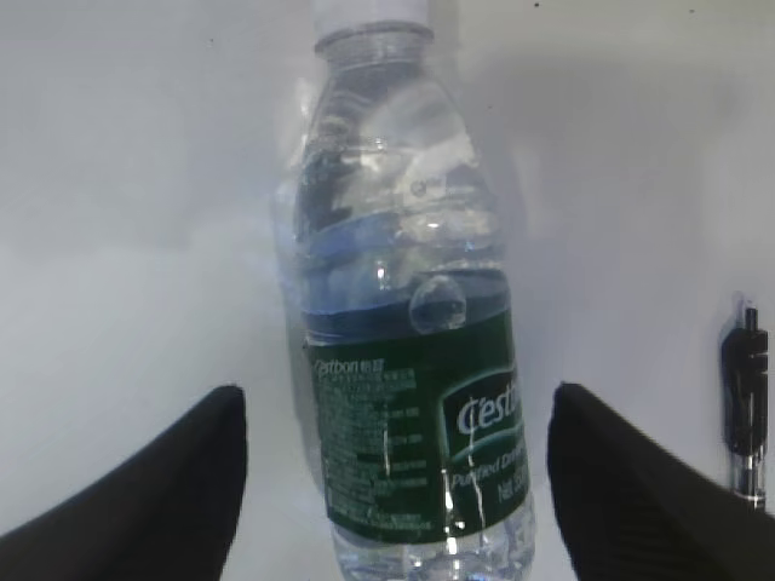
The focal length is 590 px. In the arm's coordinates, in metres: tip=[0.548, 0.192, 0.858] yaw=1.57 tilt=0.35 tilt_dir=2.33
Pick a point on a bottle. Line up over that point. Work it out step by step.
Bottle: at (405, 285)
Where the gripper would land: (368, 385)
Offset right in the picture ≈ 0.010 m
Offset up in the picture ≈ 0.024 m
Picture right, in the arm's axes = (cos(yaw), sin(yaw)) = (cos(1.57), sin(1.57)) = (0.001, 1.000)
Picture up, in the arm's axes = (-sin(yaw), cos(yaw)) = (-1.000, 0.001)
Move = offset right × picture right + offset up × picture up = 0.010 × (0.001, 1.000) + 0.024 × (-1.000, 0.001) = (-0.024, 0.010) m
Goal = tip + move = (0.548, 0.192) + (-0.024, 0.010) = (0.524, 0.202) m
Distance to move = √((-0.024)² + 0.010²) = 0.026 m
Already lined up (within 0.02 m)? 0.026 ≥ 0.02, so no
